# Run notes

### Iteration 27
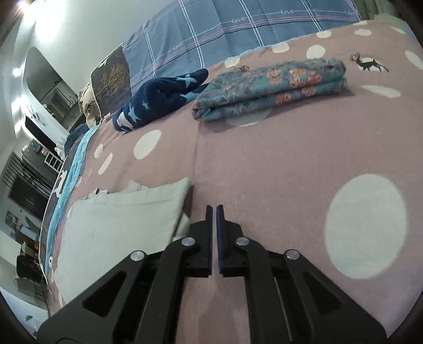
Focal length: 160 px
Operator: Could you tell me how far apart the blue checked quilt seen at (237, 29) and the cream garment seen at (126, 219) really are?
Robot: Somewhere around 83.3 cm.

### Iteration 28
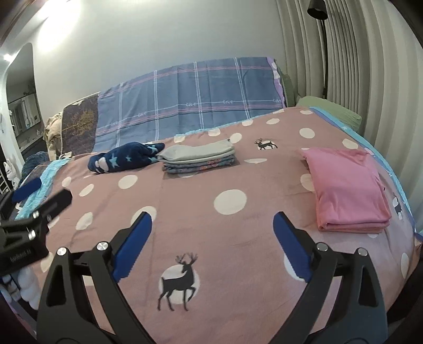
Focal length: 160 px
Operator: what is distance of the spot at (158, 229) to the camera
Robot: Its depth is about 30.7 cm.
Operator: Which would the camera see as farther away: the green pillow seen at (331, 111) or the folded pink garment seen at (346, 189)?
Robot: It would be the green pillow.
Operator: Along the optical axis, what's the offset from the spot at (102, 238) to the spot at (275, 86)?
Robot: About 75.7 cm.
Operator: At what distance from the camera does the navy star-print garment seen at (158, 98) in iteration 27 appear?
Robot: Somewhere near 30.6 cm.
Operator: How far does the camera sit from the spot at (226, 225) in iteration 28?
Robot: 28.7 cm, roughly.
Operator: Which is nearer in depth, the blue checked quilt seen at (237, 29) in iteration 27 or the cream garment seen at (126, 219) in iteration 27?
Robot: The cream garment, it seems.
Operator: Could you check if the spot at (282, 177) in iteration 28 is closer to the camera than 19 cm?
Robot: no
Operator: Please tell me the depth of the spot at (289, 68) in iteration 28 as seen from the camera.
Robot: That's 116.6 cm.
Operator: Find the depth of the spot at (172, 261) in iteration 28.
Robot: About 24.4 cm.
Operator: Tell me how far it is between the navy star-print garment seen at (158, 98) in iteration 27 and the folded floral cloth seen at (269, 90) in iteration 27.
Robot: They're about 23.9 cm apart.
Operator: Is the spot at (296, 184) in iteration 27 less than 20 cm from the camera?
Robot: yes
